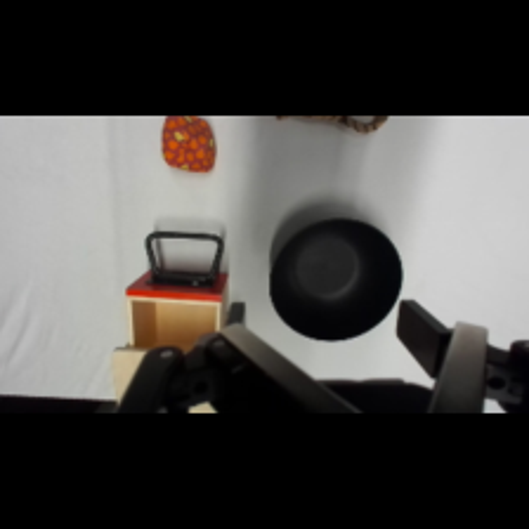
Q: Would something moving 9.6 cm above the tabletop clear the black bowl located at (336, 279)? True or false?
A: True.
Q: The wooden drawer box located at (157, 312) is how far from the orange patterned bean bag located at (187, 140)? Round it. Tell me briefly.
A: Close to 26 cm.
